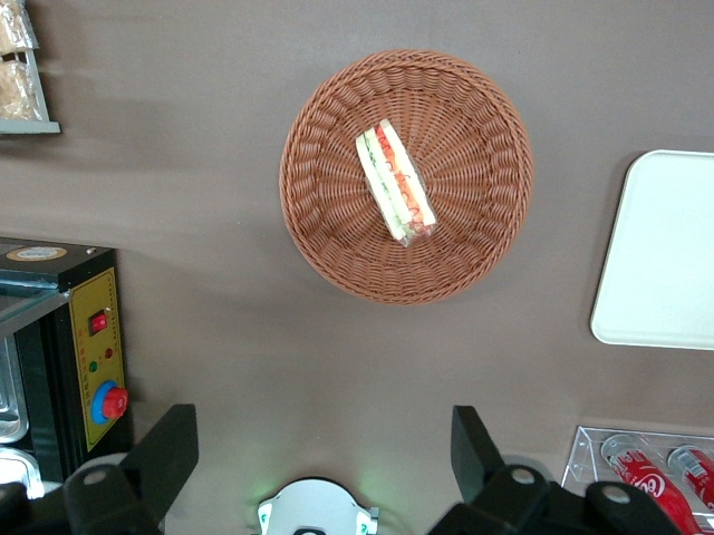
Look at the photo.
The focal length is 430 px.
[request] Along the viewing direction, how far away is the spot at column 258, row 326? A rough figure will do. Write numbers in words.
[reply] Sixty-three centimetres
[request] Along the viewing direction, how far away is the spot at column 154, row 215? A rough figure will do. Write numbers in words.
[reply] Fifty-eight centimetres
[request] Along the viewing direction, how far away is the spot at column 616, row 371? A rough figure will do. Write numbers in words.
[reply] Sixty-four centimetres
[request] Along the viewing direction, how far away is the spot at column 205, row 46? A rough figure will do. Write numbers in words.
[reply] Fifty-one centimetres
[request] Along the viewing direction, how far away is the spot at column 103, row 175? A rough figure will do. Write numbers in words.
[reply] Fifty-six centimetres
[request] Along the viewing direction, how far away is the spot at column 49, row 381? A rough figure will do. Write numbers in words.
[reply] Fifty-one centimetres
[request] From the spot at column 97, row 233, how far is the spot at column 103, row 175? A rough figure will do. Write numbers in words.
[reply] Eight centimetres
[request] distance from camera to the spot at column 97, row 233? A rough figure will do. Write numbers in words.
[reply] Fifty-nine centimetres
